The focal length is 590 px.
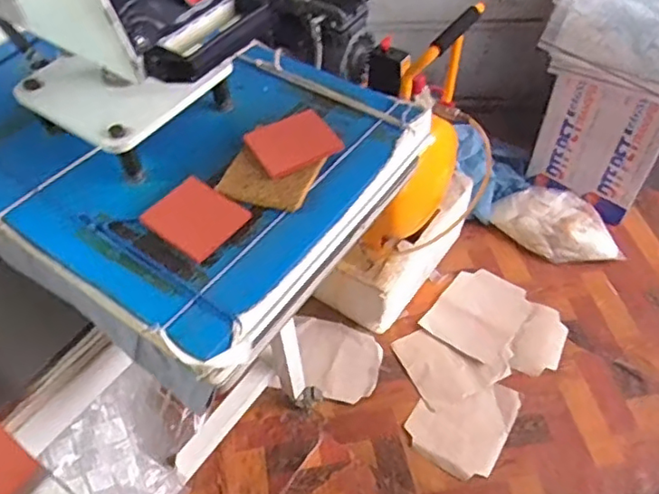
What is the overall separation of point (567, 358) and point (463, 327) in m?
0.277

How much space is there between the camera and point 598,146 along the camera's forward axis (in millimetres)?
1705

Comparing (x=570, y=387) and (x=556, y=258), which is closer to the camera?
(x=570, y=387)

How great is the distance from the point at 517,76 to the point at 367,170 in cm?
143.1

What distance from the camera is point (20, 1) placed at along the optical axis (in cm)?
54.6

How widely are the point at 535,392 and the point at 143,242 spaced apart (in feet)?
3.983

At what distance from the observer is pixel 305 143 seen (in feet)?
2.222

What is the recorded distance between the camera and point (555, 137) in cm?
176.9

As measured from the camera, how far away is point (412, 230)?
152.8 cm

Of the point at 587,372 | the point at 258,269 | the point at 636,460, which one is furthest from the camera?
the point at 587,372

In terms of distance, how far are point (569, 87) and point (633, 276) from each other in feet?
1.941

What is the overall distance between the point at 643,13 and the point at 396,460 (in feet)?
3.983

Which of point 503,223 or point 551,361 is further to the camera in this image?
point 503,223

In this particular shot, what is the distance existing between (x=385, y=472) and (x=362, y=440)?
9.2cm

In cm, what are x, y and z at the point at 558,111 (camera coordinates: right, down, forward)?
(65.2, -38.6, 168.7)

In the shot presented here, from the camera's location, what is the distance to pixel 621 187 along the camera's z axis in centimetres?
179.4

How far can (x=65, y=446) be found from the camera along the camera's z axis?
1.014 meters

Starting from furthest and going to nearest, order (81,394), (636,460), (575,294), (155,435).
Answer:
(575,294) → (636,460) → (155,435) → (81,394)

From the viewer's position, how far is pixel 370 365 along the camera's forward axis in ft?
5.104

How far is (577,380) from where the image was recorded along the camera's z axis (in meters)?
1.533

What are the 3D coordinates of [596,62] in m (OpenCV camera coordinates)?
(0.672, -0.463, 1.486)

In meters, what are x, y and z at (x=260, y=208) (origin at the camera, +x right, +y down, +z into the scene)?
(-0.074, -0.041, 0.630)
